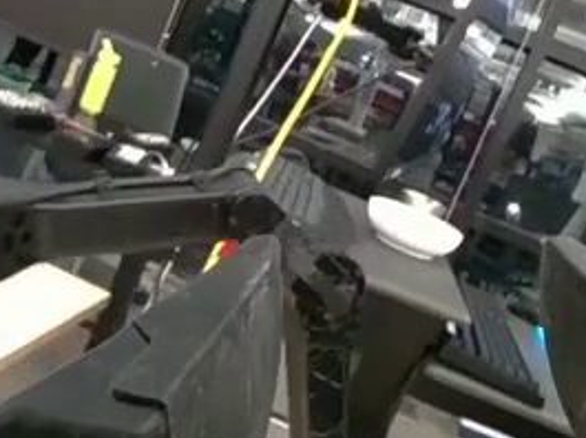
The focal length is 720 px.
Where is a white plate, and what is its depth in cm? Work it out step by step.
Location: (419, 233)
Opposite edges: (368, 209), (451, 250)
Size in the image = √((451 − 368)² + (250 − 209)²) = 93 px
Real size ≈ 15.1 cm
Distance = focal length × real size ÷ size in the image = 720 × 15.1 ÷ 93 = 116.9 cm
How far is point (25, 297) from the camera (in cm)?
111.2
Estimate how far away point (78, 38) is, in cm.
286.3
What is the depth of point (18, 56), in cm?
289.4
